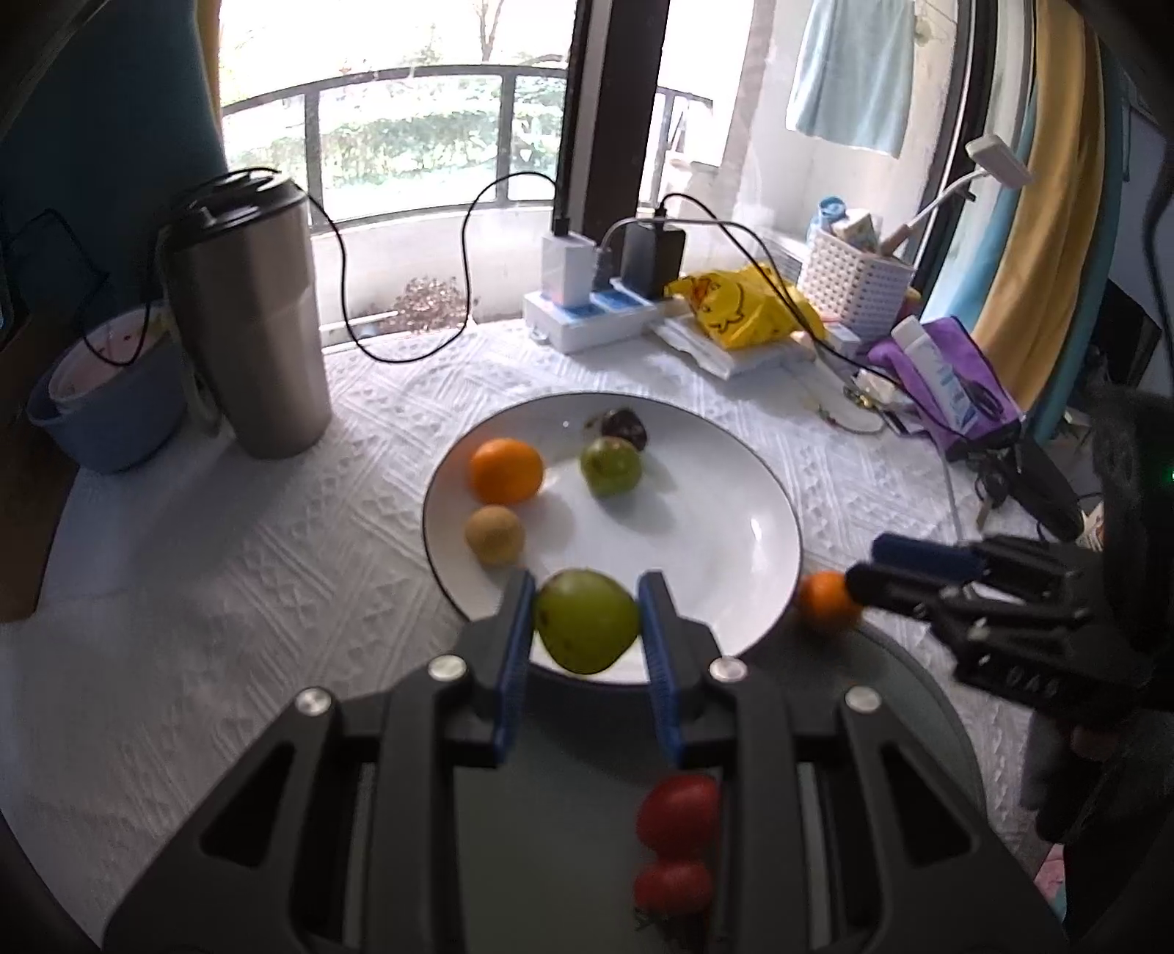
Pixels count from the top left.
### Determine the bigger item in real life: the white basket located at [858, 289] or the small yellow fruit located at [495, 534].
the white basket

### If someone dragged the small yellow fruit located at [495, 534] to the white basket located at [858, 289], would that drag bring the object closer to the camera or farther from it?
farther

### In the wrist camera image, does the white basket located at [858, 289] need to be moved right or left to be at the small yellow fruit located at [495, 534]?
left

